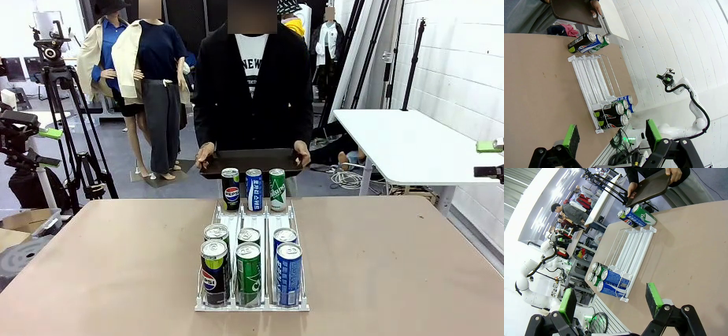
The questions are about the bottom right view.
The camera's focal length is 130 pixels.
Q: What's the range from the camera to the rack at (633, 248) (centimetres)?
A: 69 cm from the camera.
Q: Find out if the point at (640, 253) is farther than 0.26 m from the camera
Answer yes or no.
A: yes
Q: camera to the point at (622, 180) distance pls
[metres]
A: The depth is 3.30 m.
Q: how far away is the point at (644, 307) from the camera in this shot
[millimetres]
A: I'd estimate 466 mm.
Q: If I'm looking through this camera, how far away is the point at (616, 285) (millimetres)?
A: I'd estimate 564 mm.
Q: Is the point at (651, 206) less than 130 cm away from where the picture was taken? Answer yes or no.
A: no
